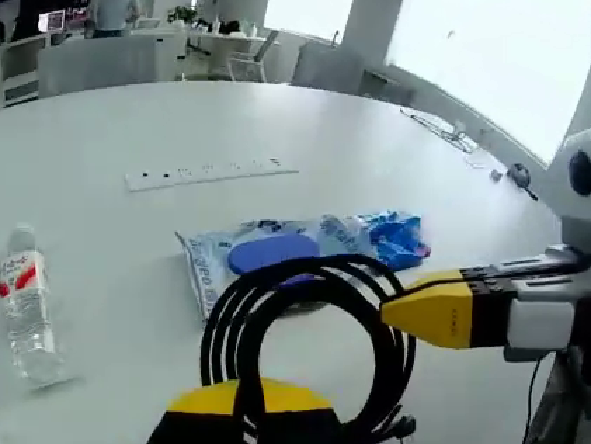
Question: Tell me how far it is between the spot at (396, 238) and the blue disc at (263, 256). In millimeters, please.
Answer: 213 mm

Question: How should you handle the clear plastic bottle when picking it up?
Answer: Grip it gently around the middle and keep it upright so that the thin plastic isn't crushed.

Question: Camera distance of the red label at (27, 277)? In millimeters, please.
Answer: 167 mm

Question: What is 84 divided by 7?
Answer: It's 12

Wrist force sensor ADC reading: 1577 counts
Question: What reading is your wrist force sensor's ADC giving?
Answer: The wrist force sensor's ADC reads 1577 counts.

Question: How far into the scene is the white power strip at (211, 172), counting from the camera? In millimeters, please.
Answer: 452 mm

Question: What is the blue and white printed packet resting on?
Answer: The white table

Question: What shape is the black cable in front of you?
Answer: The black cable is coiled into round loops.

